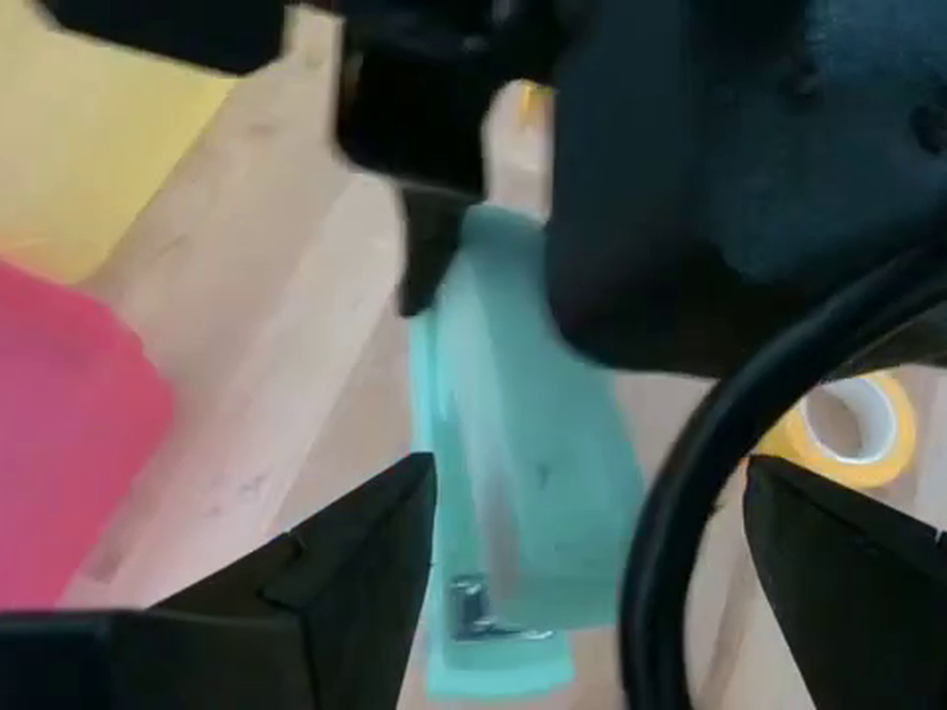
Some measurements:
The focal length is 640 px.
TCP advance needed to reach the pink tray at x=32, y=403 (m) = 0.150
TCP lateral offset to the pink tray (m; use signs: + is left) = +0.221
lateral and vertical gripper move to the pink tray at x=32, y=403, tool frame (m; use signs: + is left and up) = +0.221, -0.053
